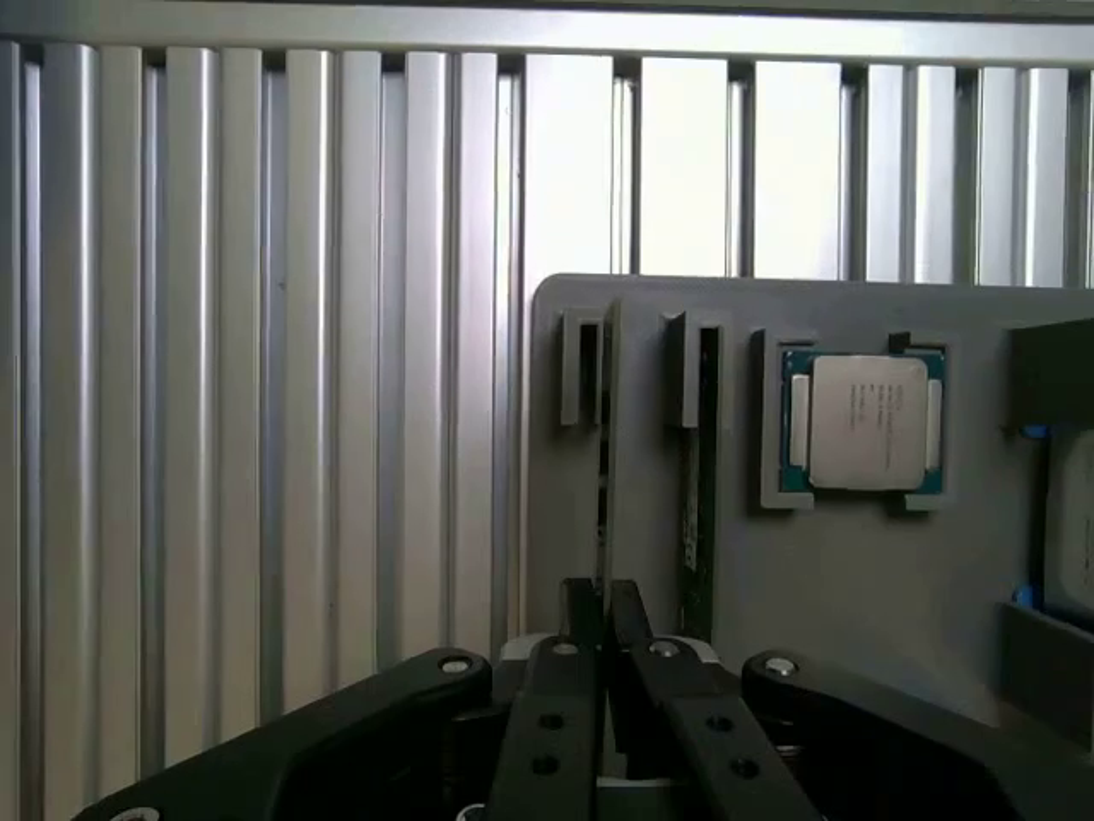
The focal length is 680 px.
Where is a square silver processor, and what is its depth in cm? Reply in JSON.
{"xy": [867, 409], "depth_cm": 21.0}
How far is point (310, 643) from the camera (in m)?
0.226
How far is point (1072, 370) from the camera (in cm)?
19.9
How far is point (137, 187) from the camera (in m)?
0.226
